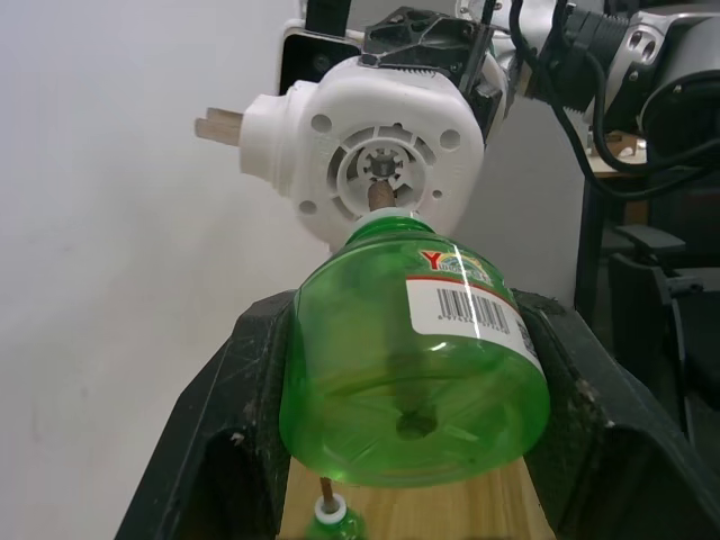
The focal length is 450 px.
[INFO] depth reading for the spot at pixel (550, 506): 0.069 m
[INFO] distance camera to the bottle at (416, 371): 0.063 m
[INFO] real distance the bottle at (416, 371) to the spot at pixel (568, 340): 0.026 m
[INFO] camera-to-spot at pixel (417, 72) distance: 0.135 m
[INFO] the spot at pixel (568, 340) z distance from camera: 0.069 m
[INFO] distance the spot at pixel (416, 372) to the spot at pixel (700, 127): 0.265 m
